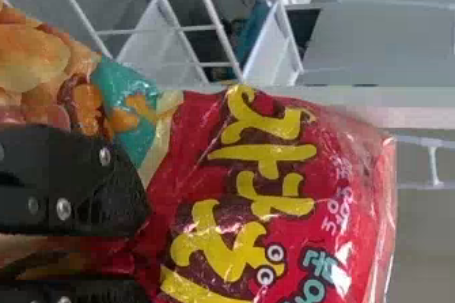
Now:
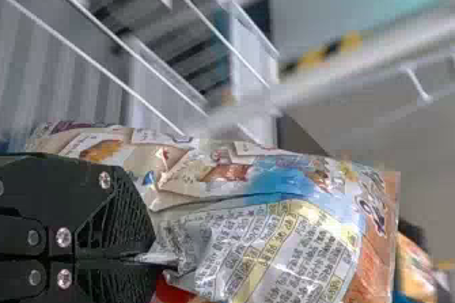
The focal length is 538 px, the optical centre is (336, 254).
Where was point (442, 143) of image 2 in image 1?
[432, 235]
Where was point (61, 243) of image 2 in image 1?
moved
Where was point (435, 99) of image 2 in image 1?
[444, 188]
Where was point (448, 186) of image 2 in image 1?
[420, 281]
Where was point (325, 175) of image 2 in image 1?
moved
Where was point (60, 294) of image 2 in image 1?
on the gripper
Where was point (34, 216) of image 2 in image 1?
on the gripper
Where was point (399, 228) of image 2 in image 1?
out of view
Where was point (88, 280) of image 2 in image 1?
on the gripper
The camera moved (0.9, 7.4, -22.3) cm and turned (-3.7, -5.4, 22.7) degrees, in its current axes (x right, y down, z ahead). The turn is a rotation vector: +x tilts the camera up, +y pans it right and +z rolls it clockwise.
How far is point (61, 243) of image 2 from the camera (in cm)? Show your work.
In image 1: it moved, so can't triangulate
Estimated depth ≈ 12.8 cm
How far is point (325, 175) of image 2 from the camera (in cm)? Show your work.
In image 1: it moved, so can't triangulate
Estimated depth ≈ 17.5 cm
